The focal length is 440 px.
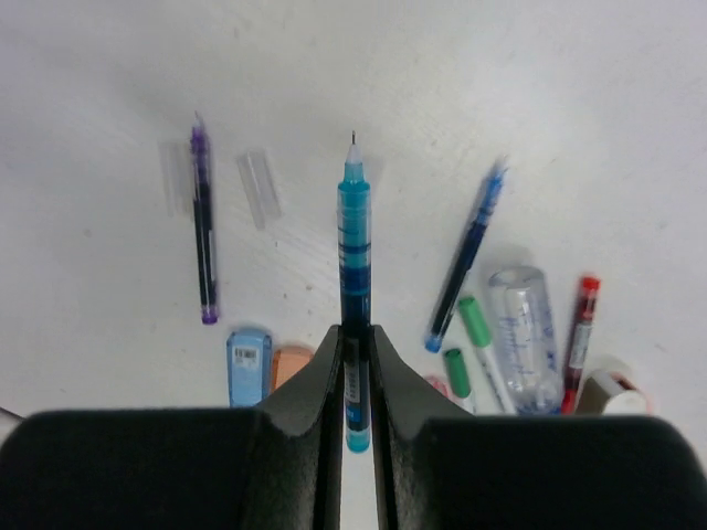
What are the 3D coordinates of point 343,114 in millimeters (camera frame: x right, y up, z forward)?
(-11, 86, 236)

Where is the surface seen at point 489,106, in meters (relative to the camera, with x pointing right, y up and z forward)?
(0.069, 0.090, 0.235)

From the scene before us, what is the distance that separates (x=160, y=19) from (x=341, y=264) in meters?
0.185

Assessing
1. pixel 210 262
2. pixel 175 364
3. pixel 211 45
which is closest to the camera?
pixel 211 45

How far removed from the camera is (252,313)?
0.891ft

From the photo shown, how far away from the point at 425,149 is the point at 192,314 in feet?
0.568

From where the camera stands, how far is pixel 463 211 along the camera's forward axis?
252 millimetres

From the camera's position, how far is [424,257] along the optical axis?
261 millimetres

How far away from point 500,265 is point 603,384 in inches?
4.03

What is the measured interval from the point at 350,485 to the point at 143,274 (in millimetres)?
202

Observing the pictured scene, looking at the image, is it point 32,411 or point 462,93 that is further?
point 32,411

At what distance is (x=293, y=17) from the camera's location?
0.727ft

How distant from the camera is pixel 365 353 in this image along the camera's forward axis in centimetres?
14.0

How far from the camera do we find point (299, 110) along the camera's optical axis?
9.27 inches

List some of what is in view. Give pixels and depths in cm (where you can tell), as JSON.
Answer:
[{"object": "teal-blue pen", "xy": [354, 236], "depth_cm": 12.4}, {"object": "loose clear cap", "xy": [257, 189]}, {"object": "red marker", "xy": [581, 321], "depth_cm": 26.7}, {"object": "clear tube", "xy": [525, 331]}, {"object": "dark-blue pen", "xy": [465, 272], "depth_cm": 25.8}]

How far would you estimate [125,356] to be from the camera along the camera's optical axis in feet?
0.921

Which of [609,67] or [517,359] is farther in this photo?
[517,359]

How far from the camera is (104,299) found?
0.269m
